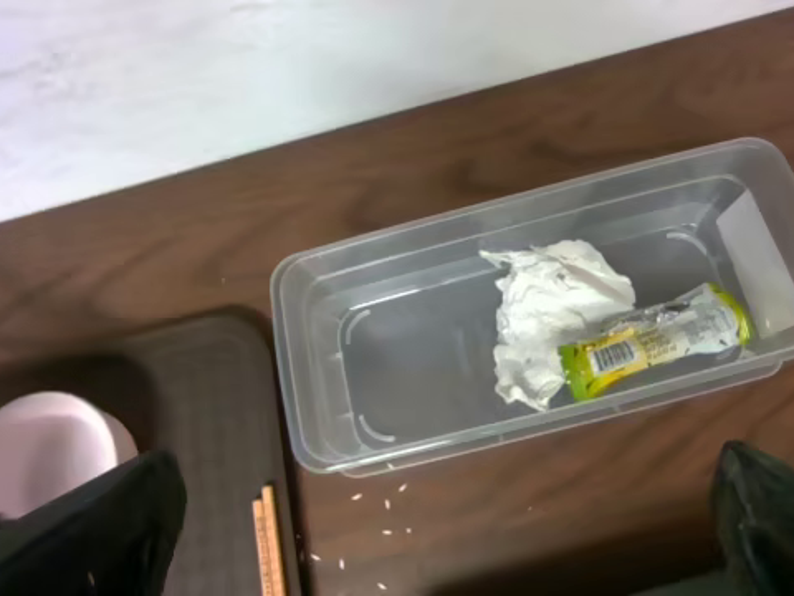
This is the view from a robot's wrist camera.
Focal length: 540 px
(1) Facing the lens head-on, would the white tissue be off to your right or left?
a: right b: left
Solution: b
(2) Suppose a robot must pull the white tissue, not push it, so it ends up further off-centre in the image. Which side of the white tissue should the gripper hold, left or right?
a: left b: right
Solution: b
